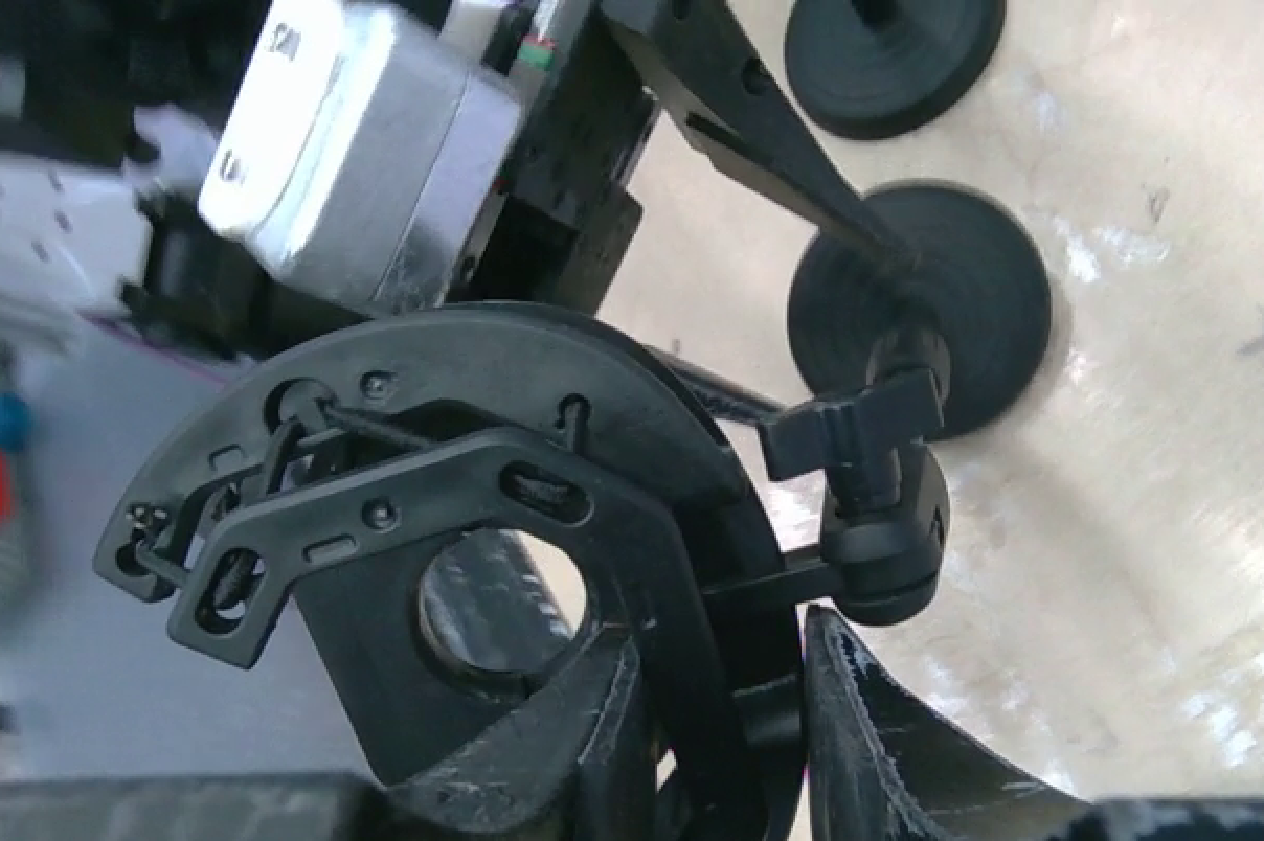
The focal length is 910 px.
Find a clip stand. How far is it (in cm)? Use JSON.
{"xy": [884, 57], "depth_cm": 43.1}
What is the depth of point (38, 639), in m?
0.75
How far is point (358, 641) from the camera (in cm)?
15.4
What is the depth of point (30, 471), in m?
0.79
